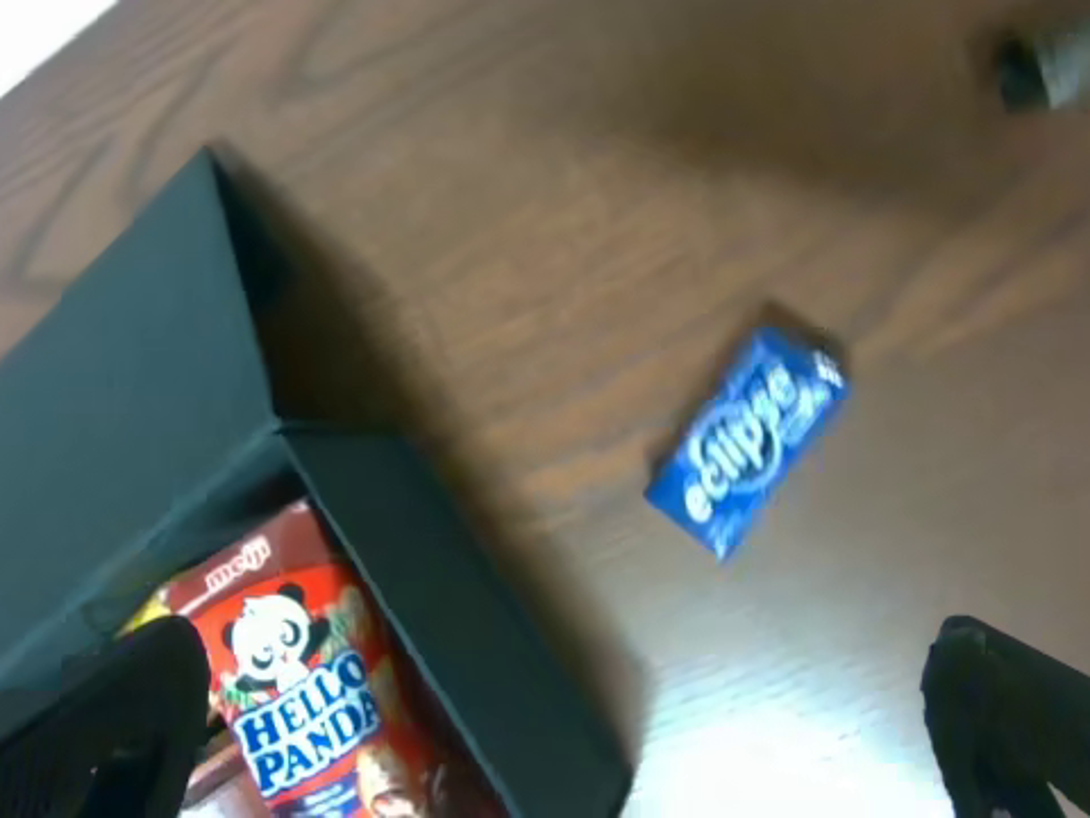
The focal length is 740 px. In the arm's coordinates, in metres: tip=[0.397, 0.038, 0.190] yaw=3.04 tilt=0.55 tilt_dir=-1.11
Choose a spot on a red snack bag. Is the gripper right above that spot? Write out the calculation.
Red snack bag: pixel (339, 757)
Where the gripper would land: (721, 518)
Error right in the image: about -0.106 m
Error up in the image: about -0.070 m
Image right, in the arm's axes = (cos(yaw), sin(yaw)) = (cos(3.04), sin(3.04)) = (-0.995, 0.101)
Image up, in the arm's axes = (-sin(yaw), cos(yaw)) = (-0.101, -0.995)
Move = error right * image right + error up * image up = -0.106 * (-0.995, 0.101) + (-0.070) * (-0.101, -0.995) = (0.113, 0.059) m
Goal = tip + move = (0.397, 0.038) + (0.113, 0.059) = (0.510, 0.097) m
Distance to move = sqrt(0.113^2 + 0.059^2) = 0.127 m
Lined up (within 0.02 m)? 0.127 >= 0.02, so no
